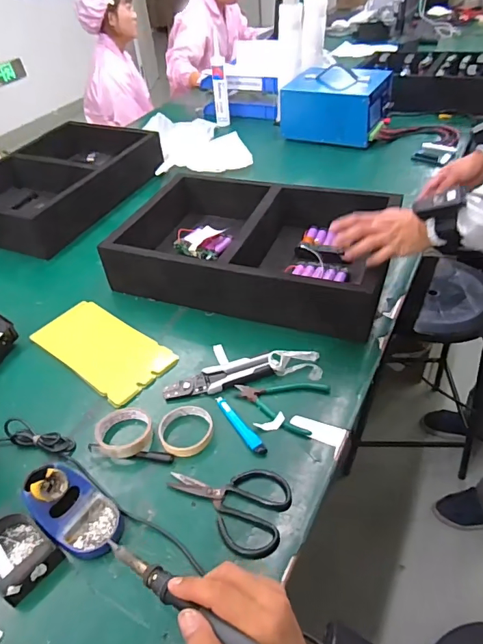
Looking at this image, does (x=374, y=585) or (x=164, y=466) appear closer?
(x=164, y=466)

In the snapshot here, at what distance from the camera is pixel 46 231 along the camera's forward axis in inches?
40.89

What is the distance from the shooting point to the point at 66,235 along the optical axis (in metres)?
1.099

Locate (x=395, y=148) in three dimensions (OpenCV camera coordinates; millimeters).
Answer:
(453, -510, 1333)

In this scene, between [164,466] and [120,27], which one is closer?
[164,466]

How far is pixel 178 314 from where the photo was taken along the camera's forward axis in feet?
2.867

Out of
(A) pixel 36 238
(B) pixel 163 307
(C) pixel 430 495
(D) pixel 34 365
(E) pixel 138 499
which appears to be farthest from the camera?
(C) pixel 430 495

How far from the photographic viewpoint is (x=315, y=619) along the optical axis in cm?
103.5

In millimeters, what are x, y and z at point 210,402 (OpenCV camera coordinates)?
(-51, 133, 707)

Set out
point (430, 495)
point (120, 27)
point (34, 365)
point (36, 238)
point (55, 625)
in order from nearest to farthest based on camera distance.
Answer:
point (55, 625)
point (34, 365)
point (36, 238)
point (430, 495)
point (120, 27)

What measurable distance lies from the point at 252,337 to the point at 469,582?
859 millimetres

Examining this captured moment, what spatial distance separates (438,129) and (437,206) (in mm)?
889

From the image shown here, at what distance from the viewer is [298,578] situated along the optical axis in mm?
1081

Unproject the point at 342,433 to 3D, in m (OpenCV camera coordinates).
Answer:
(0.150, 0.167, 0.649)

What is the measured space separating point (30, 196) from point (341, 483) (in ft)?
3.905

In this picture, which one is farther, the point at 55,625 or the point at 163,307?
the point at 163,307

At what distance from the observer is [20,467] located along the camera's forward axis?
25.53 inches

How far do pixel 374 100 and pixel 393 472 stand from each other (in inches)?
42.90

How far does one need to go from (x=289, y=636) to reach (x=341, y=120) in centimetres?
135.7

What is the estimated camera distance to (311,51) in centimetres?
153.6

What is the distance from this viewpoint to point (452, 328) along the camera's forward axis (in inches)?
40.13

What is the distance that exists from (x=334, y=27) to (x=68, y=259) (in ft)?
7.166

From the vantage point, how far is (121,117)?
1852mm
